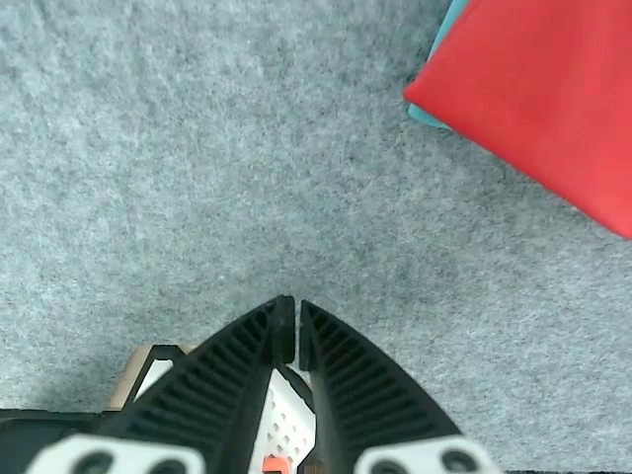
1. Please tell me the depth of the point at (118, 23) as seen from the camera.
Around 17.2 cm.
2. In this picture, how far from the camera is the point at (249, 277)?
Looks like 22.1 cm.
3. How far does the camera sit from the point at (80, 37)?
I'd estimate 17.4 cm.
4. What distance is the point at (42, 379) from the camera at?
It's roughly 25.7 cm from the lens.
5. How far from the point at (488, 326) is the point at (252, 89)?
Looks like 16.3 cm.
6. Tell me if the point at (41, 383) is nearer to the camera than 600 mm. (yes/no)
yes
